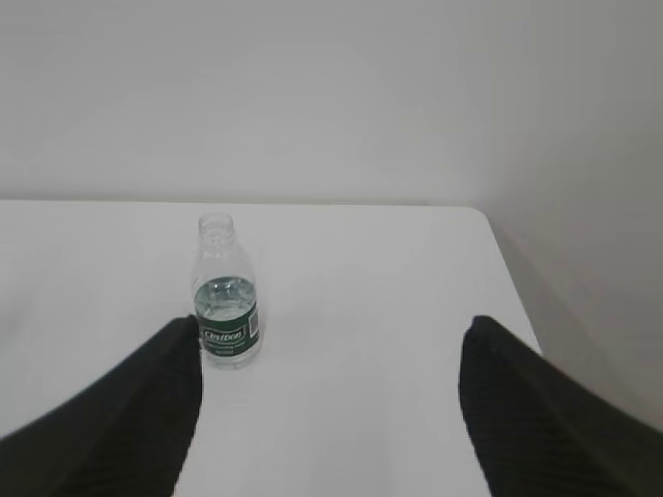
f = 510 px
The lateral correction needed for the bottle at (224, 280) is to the left.
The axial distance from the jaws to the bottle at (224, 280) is 0.29 m.
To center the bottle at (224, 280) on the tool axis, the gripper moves 0.09 m left and 0.15 m down.
